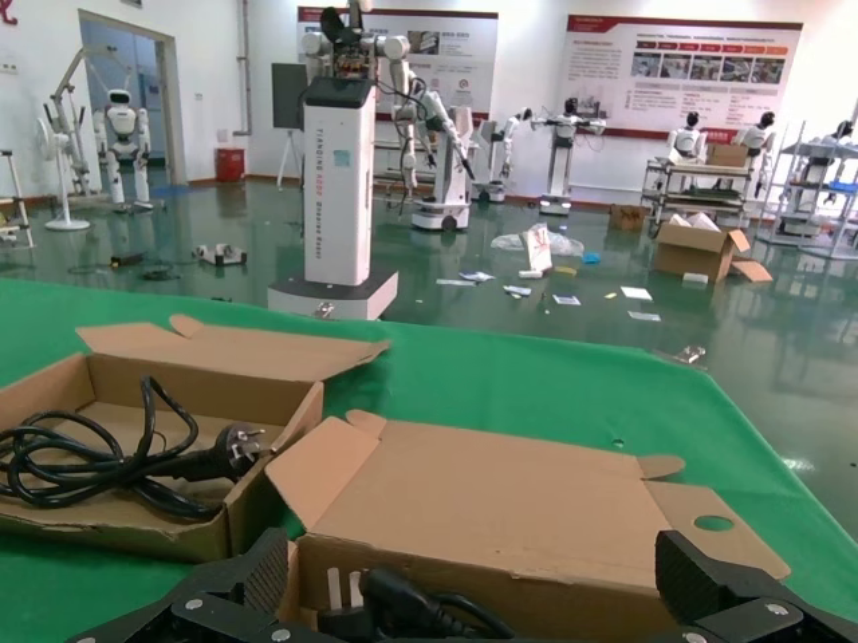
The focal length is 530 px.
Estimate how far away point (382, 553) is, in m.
0.295
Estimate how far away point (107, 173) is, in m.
5.562
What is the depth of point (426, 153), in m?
5.257
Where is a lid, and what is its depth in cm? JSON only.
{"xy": [258, 358], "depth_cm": 59.5}
